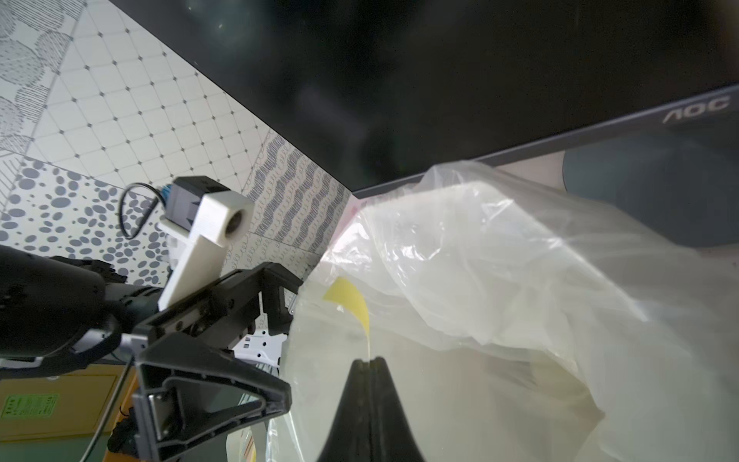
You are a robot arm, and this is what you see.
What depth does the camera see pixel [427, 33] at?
Around 157 mm
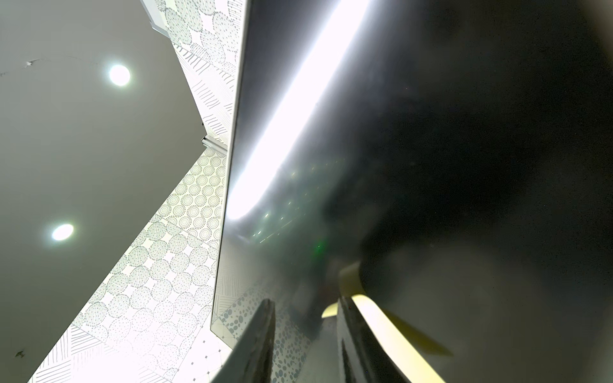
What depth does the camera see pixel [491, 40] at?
Around 45 mm
